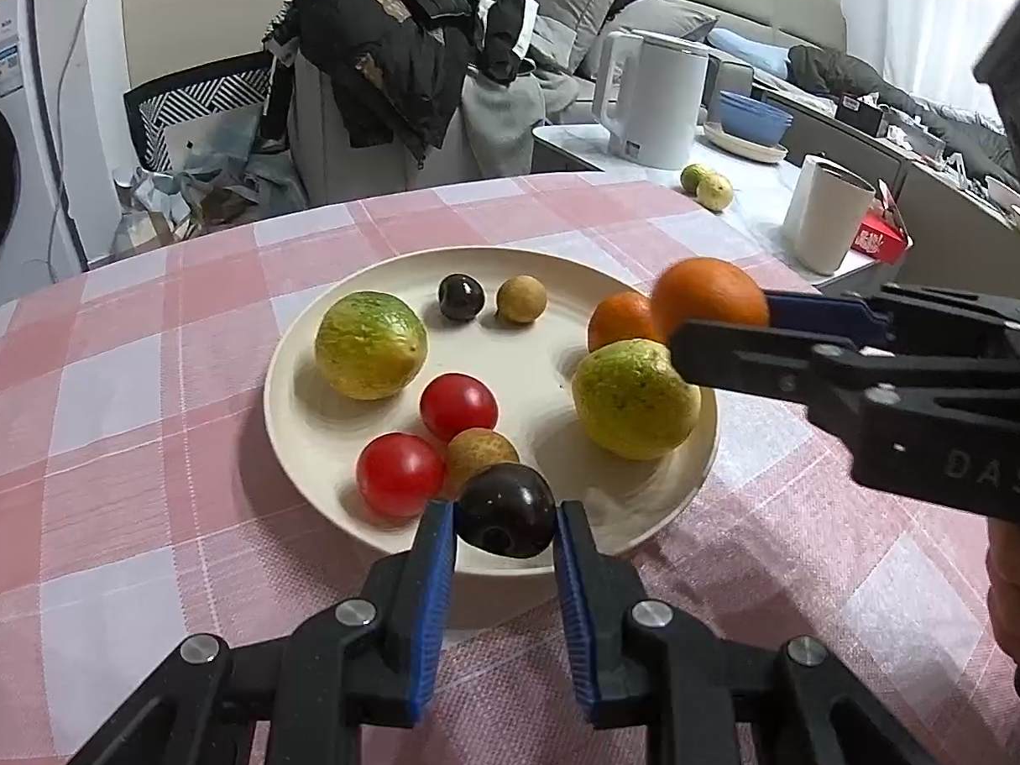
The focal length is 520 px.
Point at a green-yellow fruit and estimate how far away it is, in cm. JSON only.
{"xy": [369, 346], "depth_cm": 21.0}
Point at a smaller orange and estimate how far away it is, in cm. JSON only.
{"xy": [621, 319], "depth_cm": 24.1}
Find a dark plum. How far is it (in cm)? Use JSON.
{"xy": [504, 510], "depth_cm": 12.5}
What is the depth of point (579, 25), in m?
1.268
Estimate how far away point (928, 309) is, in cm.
13.1
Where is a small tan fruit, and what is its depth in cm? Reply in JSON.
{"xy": [520, 300], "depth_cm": 27.4}
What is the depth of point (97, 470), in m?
0.198
